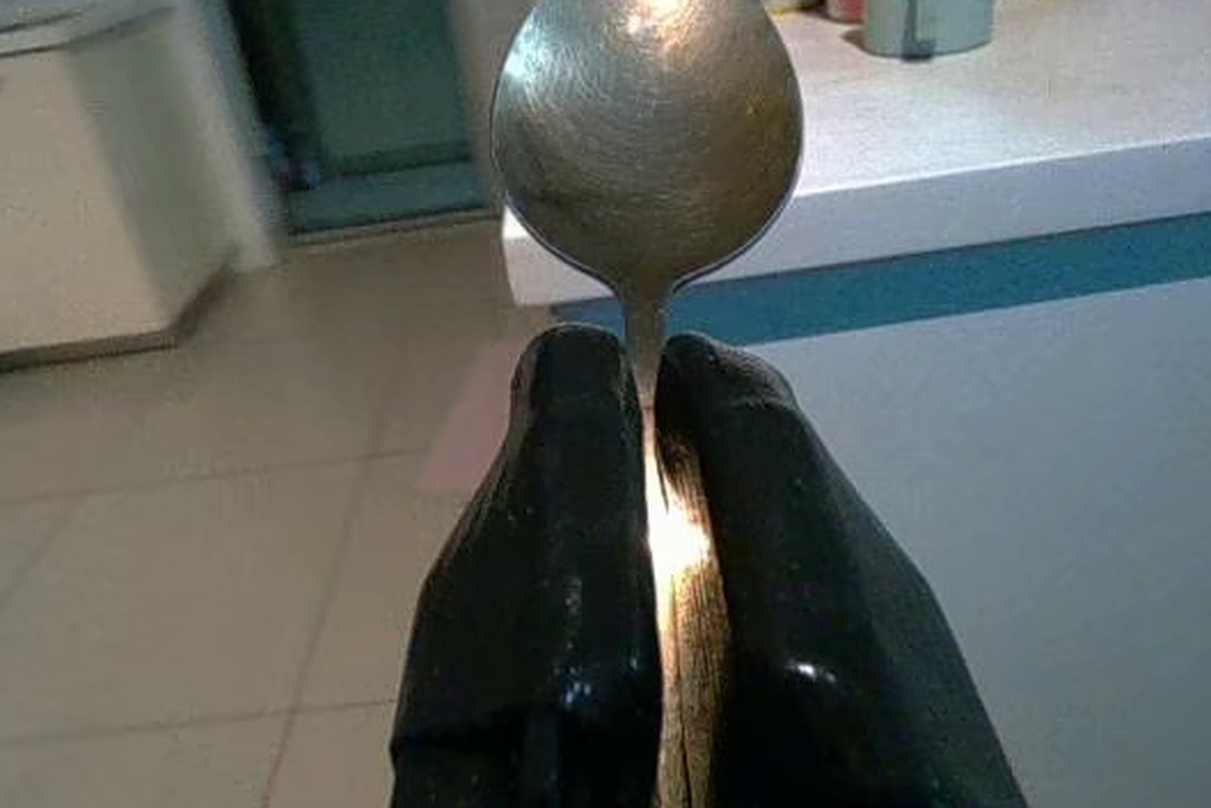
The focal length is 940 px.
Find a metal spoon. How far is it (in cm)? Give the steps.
Location: (646, 106)
Opposite edges: (504, 64), (759, 231)
Apparent span = √((759 − 504)² + (231 − 64)²) = 305 px
Real span ≈ 4.0 cm
Distance = focal length × real span ÷ apparent span = 940 × 4.0 ÷ 305 = 12.3 cm
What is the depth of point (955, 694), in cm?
6.2
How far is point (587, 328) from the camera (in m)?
0.101
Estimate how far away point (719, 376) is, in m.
0.087
